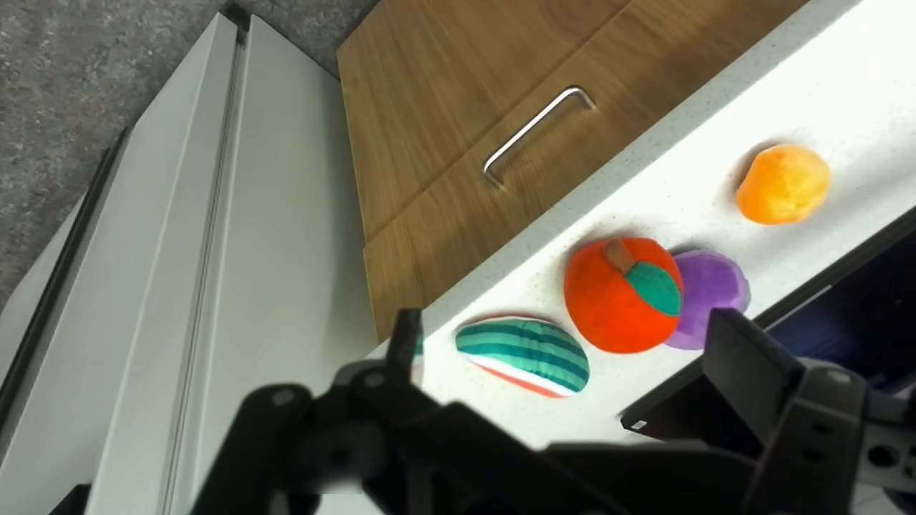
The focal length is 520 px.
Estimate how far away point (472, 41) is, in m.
0.630
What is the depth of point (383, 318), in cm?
48.6
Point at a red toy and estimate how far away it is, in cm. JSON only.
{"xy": [609, 300], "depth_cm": 34.2}
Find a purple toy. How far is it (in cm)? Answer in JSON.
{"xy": [711, 293], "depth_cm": 37.0}
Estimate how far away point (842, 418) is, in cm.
9.4
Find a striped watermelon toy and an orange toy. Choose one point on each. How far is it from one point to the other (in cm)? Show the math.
Striped watermelon toy: pixel (522, 350), depth ≈ 38.4 cm
Orange toy: pixel (784, 184), depth ≈ 33.3 cm
Offset in the image plane ≈ 19.6 cm
Depth offset = 38.4 − 33.3 = 5.1 cm
Straight-line distance = √(offset in the image plane² + depth offset²) = √(19.6² + 5.1²) = 20.3 cm
